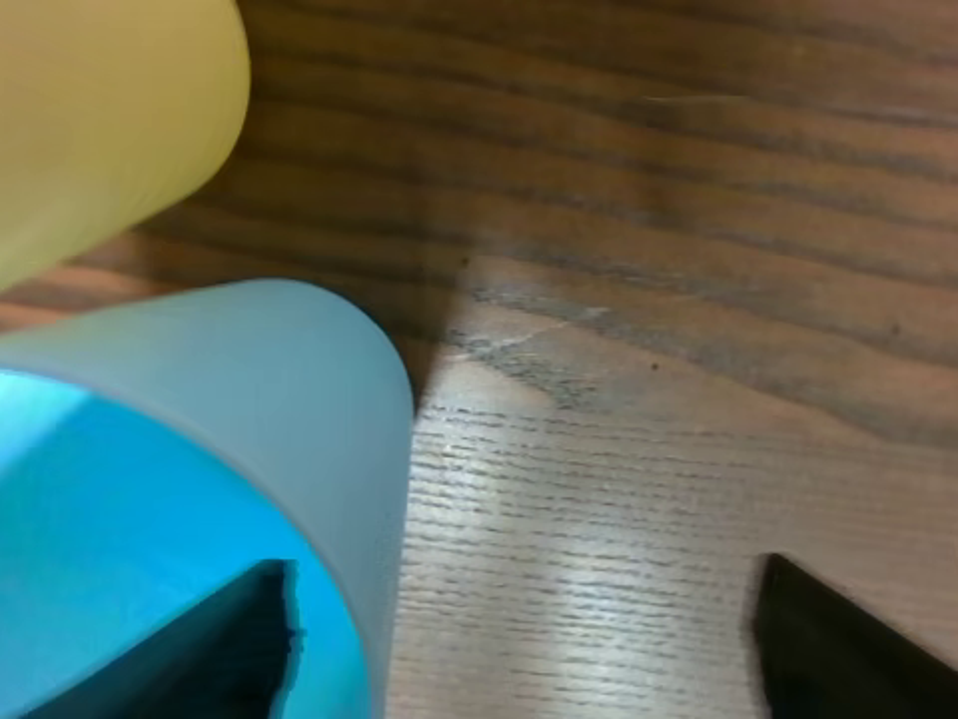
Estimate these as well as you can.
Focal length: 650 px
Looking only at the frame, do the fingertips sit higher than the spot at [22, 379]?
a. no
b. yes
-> a.
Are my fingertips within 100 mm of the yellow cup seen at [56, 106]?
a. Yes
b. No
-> a.
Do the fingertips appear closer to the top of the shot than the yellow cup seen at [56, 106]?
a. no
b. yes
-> a.
